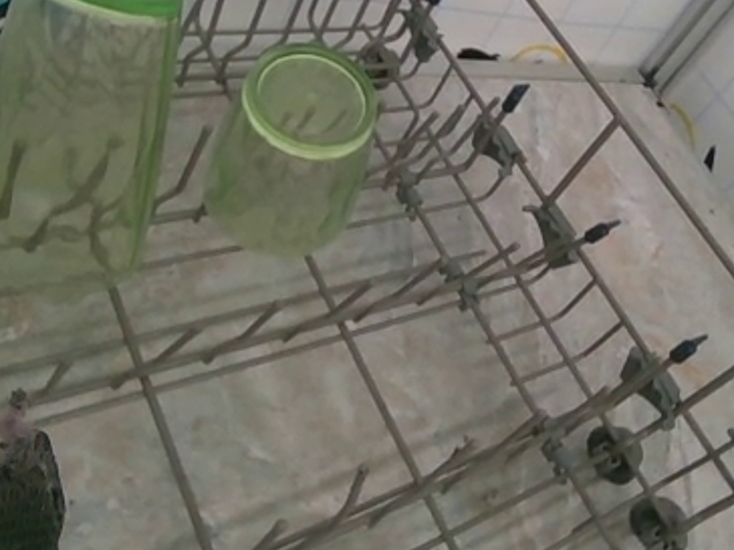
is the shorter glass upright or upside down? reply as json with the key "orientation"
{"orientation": "upside down"}
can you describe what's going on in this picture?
a wire dish rack, like one from a dishwasher, sits over a mottled beige surface with two green-tinted glasses in its upper left part. most of the rack is empty, and there are white tiles with a grid pattern in the top right. a dark object pokes into the bottom left corner.
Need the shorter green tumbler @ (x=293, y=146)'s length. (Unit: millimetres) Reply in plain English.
It comes to about 108 millimeters.
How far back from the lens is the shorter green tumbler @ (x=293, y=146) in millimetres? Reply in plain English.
About 357 millimeters.
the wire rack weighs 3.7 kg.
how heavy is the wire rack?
3.7 kg
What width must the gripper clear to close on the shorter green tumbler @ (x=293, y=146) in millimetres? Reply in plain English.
Around 71 millimeters, I'd say.
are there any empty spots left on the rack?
yes, plenty
